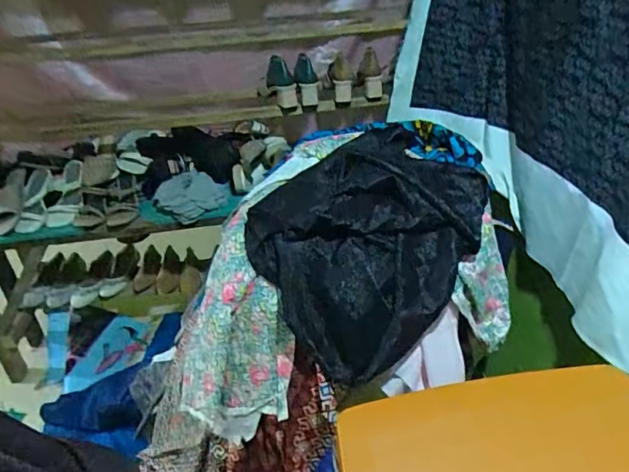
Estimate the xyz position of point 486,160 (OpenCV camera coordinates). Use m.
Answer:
(0.458, -0.201, 1.227)

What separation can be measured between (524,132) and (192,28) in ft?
2.846

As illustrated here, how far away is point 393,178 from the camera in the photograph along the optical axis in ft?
2.904

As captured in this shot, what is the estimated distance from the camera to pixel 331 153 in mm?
980

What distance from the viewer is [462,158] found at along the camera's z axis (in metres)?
1.023

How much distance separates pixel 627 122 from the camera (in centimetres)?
79.0

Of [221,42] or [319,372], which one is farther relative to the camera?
[221,42]

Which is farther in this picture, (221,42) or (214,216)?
(214,216)

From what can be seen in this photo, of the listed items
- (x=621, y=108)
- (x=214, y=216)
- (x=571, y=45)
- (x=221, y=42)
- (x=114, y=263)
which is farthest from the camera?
(x=114, y=263)

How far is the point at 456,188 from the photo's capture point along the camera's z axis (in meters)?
0.905

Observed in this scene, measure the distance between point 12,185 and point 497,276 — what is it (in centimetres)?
128.3

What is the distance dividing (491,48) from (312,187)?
653 mm

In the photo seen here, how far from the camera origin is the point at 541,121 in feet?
3.454

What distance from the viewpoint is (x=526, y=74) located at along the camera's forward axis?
1062 millimetres

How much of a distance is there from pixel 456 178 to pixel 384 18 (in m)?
0.626

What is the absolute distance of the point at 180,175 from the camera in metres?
1.365

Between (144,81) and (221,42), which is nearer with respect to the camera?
(221,42)

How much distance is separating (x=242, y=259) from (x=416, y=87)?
2.301ft

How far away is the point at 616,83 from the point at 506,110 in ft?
1.240

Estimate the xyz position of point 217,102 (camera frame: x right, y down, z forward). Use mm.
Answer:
(-290, -401, 1369)

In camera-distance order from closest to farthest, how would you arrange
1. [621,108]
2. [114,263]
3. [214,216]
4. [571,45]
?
[621,108] < [571,45] < [214,216] < [114,263]

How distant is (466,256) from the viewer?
0.891 meters

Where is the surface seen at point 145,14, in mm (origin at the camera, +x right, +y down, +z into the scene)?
(-377, -494, 1016)
